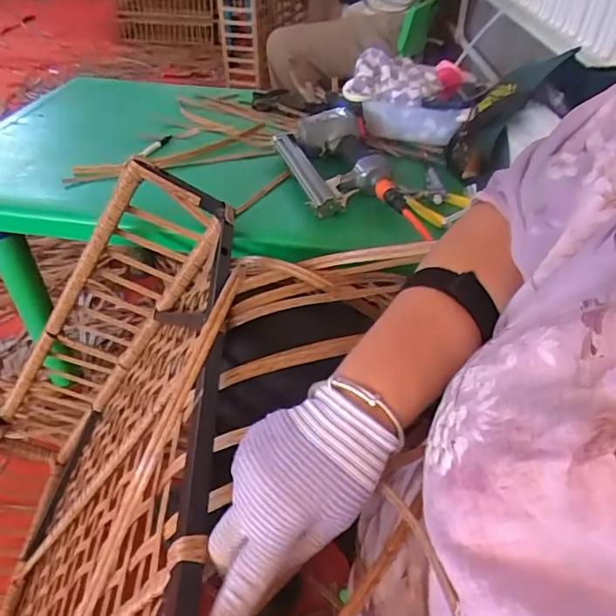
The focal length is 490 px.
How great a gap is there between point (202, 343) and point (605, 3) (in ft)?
3.729

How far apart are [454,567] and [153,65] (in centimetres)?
231.5

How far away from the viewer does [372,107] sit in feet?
2.494

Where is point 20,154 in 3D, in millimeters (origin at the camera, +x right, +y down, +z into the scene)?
(-462, -246, 792)

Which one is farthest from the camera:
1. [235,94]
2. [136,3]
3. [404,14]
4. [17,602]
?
[136,3]

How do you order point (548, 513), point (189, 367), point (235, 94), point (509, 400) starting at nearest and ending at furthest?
point (548, 513)
point (509, 400)
point (189, 367)
point (235, 94)

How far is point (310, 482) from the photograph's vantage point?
0.915 feet

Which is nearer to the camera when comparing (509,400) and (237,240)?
(509,400)

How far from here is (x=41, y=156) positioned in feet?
2.596

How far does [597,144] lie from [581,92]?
0.501m

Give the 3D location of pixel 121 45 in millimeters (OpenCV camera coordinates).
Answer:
(-815, -1147, 2160)

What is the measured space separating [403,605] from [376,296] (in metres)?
0.281

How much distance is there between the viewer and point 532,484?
19.1cm

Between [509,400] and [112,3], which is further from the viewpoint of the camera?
[112,3]

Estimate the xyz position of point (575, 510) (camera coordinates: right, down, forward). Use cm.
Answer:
(9.5, 7.2, 17.5)

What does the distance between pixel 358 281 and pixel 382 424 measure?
0.245m

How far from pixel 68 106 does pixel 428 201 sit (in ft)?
2.244

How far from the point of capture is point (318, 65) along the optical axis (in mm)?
1366

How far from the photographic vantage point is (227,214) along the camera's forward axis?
578 mm

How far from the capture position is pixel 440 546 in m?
0.222

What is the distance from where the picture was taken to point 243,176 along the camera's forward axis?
31.34 inches

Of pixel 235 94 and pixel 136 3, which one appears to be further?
pixel 136 3

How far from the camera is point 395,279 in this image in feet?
1.739
